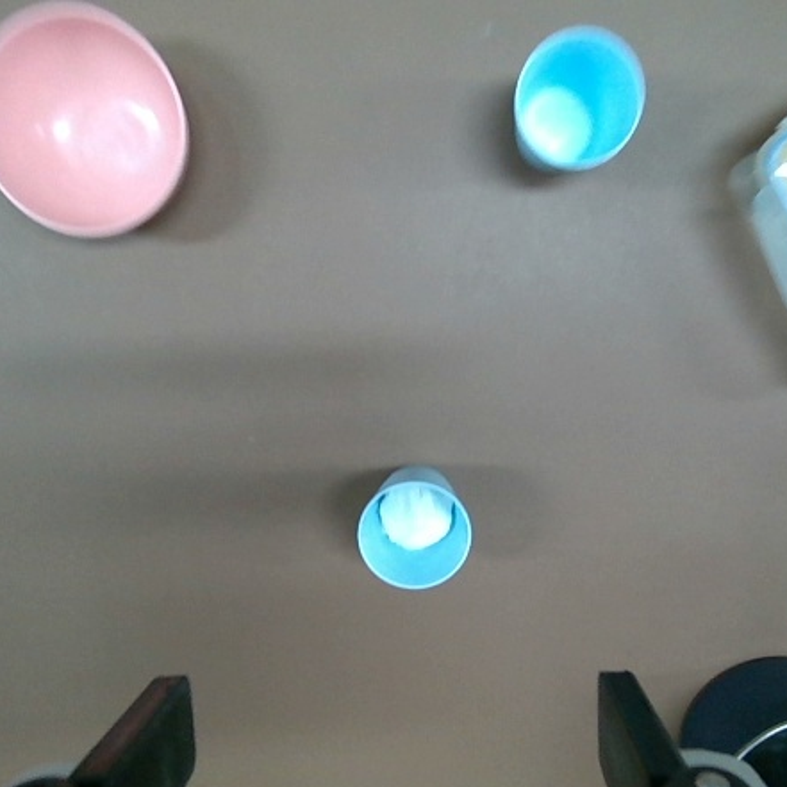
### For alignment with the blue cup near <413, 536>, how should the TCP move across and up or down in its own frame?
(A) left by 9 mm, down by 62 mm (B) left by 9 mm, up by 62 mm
A

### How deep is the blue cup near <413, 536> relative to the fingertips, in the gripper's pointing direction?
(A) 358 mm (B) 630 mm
A

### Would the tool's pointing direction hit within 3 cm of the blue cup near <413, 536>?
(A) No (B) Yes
A

